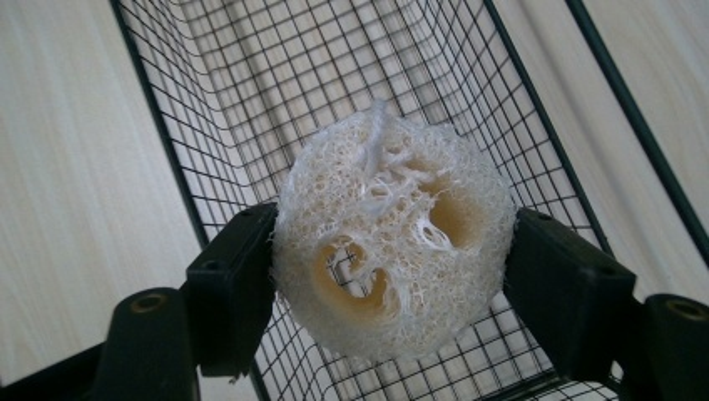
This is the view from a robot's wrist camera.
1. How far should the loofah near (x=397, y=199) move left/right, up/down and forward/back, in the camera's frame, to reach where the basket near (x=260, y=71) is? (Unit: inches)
left by 2.7, up by 3.3, forward by 6.3
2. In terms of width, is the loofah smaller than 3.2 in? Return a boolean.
true
